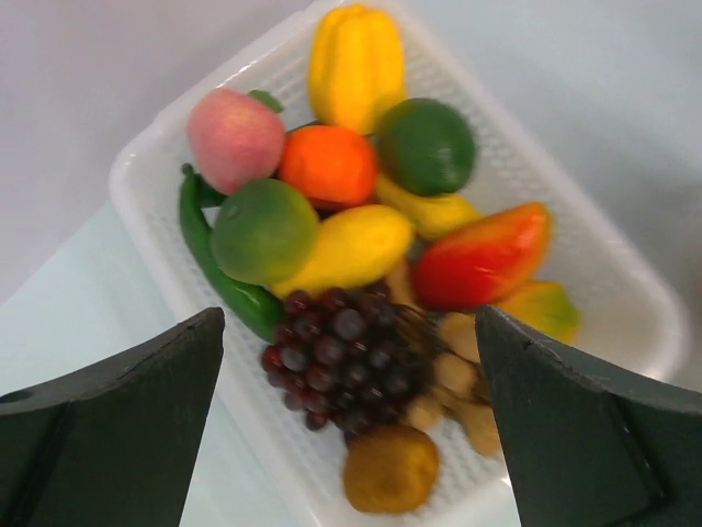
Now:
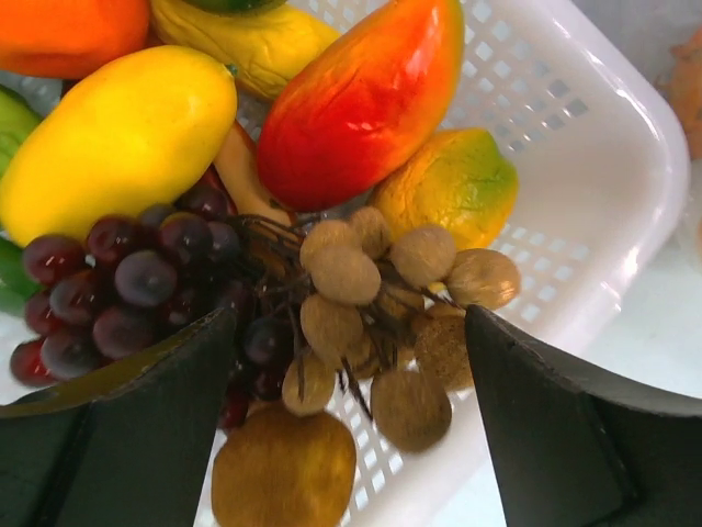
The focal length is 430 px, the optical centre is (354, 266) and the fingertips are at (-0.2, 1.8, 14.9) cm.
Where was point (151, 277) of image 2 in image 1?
[352, 324]
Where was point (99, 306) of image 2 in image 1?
[320, 334]
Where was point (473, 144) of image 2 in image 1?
[550, 293]
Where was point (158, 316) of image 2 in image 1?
[348, 347]
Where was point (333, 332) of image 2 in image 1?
[447, 384]
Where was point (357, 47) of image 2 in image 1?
[487, 227]
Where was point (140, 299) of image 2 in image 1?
[344, 334]
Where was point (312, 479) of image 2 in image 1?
[414, 464]
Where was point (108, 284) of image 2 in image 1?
[327, 323]
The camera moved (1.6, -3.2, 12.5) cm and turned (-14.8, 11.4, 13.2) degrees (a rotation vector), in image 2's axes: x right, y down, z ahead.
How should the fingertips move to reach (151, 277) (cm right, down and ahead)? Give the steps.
Match in image 1: (352, 324)
Lens distortion: small
Without the rotation = (352, 324) rotated by (14.8, -11.4, -13.2) degrees = (266, 222)
Disparity in x = 266 - 151 = 115 px
Pixels from centre = 266 - 354 = -88 px
Depth = (focal length * move right - pixels from centre * move ahead) / disparity = (430 * 1.6 - (-88) * 12.5) / 115 = (688 - (-1100)) / 115 = 1788 / 115 = 15.5 cm
Right of the camera = (x - centre x) * depth / focal length = (151 - 354) * 15.5 / 430 = -7.3 cm
Down from the camera = (y - centre y) * depth / focal length = (277 - 266) * 15.5 / 430 = 0.4 cm
Offset = (right, down, depth) - fingertips = (-7.3, 0.4, 15.5) - (-0.2, 1.8, 14.9) = (-7.1, -1.4, 0.6) cm
Would closing now pinch that exact spot? no
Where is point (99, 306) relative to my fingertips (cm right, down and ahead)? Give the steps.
Match in image 1: (320, 334)
Lens distortion: small
Without the rotation = (320, 334) rotated by (14.8, -11.4, -13.2) degrees = (237, 239)
Disparity in x = 237 - 99 = 138 px
Pixels from centre = 237 - 354 = -117 px
Depth = (focal length * move right - pixels from centre * move ahead) / disparity = (430 * 1.6 - (-117) * 12.5) / 138 = (688 - (-1462.5)) / 138 = 2150.5 / 138 = 15.6 cm
Right of the camera: about -9.4 cm
Down from the camera: about 1.5 cm
Offset = (right, down, depth) - fingertips = (-9.4, 1.5, 15.6) - (-0.2, 1.8, 14.9) = (-9.2, -0.3, 0.7) cm
Would closing now pinch that exact spot? no
